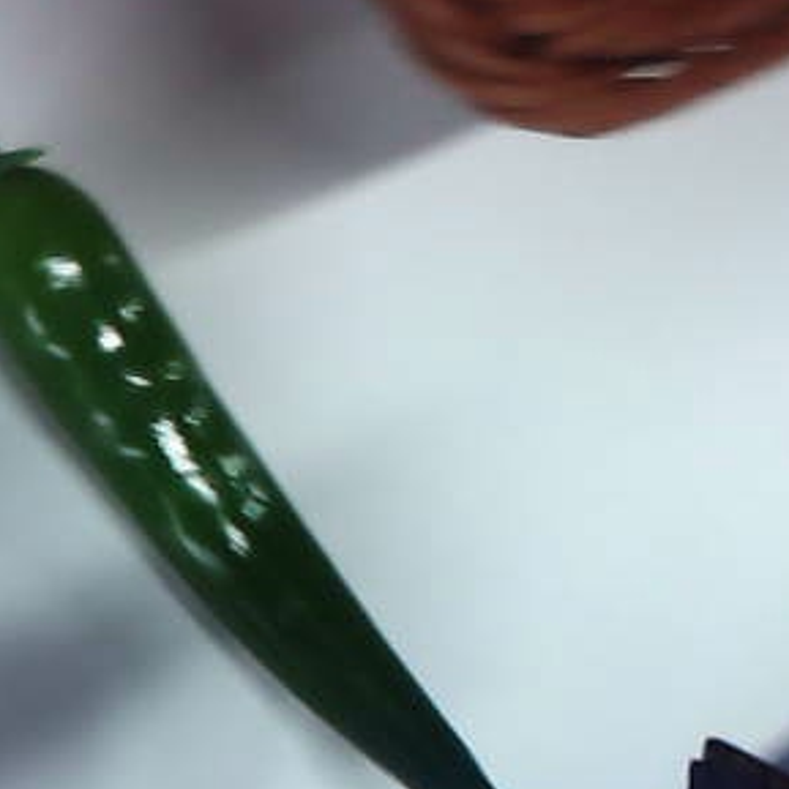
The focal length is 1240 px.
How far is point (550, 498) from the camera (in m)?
0.290
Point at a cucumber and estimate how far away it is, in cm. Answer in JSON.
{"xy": [206, 484], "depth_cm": 23.1}
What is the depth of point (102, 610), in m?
0.253
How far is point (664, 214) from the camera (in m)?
0.310
